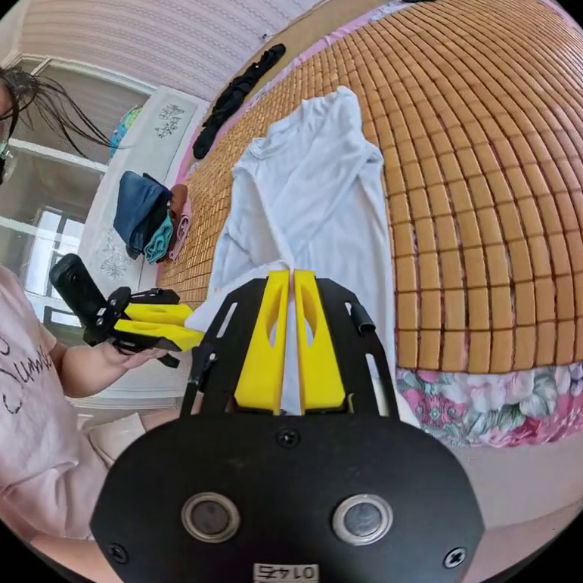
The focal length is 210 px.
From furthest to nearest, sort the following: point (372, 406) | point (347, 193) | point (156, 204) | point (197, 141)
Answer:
point (197, 141) → point (156, 204) → point (347, 193) → point (372, 406)

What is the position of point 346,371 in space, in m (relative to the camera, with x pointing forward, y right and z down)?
(0.069, 0.019, 0.028)

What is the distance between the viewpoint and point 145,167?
1085 millimetres

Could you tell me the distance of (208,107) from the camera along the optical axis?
51.07 inches

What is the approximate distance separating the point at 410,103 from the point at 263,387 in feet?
1.264

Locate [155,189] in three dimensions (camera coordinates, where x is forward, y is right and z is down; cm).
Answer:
(62.4, -50.3, -36.5)

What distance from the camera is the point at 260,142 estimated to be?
47.7 centimetres

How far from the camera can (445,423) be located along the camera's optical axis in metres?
0.158

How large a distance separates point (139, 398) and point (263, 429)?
5.410 ft

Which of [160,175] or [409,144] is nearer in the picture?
[409,144]

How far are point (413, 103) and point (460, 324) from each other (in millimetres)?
312

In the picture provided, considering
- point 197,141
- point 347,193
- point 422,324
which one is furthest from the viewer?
point 197,141

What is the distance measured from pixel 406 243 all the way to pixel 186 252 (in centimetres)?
77.9

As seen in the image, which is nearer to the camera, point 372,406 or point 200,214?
point 372,406

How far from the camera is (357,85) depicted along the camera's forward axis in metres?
0.274

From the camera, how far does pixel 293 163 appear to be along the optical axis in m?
0.373

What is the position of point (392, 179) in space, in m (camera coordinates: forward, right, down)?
(0.227, 0.129, -0.139)

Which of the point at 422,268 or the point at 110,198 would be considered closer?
the point at 422,268

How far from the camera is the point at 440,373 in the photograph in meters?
0.173

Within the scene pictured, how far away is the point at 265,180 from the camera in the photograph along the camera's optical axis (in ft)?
1.413

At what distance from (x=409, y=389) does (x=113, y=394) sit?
1645mm

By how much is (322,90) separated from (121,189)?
0.843 m

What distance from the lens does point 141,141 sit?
104.1cm
